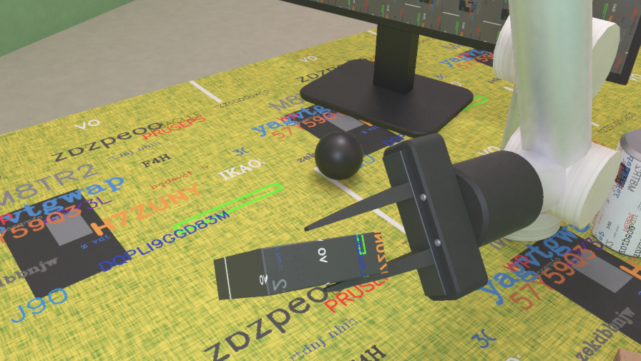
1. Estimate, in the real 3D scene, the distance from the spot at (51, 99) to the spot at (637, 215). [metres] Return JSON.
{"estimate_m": 2.309}
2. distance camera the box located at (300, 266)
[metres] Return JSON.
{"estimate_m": 0.321}
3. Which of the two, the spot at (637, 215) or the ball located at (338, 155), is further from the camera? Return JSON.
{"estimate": "ball located at (338, 155)"}
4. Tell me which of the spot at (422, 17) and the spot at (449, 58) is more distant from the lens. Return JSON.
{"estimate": "spot at (449, 58)"}
